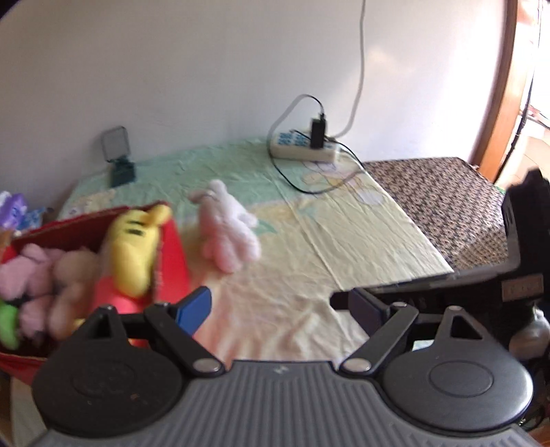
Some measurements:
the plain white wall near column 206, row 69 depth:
52 centimeters
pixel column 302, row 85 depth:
63 centimeters
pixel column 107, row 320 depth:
8 centimeters
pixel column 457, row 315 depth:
8 centimeters
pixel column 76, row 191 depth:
52 centimeters
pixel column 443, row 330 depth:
7 centimeters
